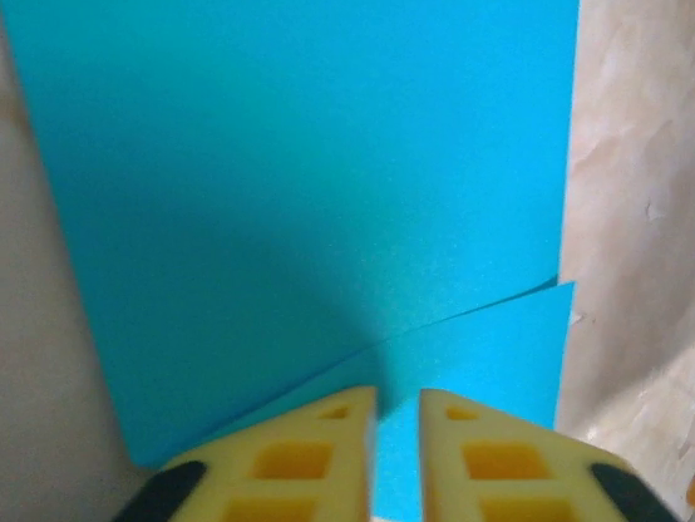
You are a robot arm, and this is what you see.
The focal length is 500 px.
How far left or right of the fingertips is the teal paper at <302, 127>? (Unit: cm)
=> left: 1.4 cm
